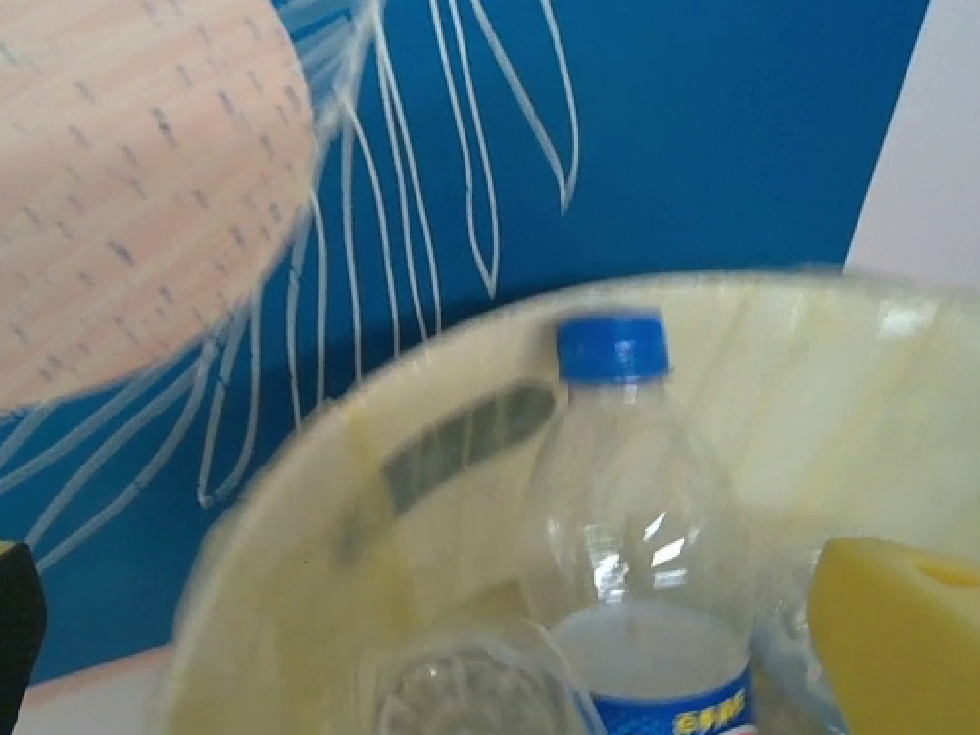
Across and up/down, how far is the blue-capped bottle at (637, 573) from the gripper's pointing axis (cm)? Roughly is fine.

right by 6 cm / down by 9 cm

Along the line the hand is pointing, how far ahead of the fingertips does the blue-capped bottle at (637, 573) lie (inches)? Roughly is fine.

4 in

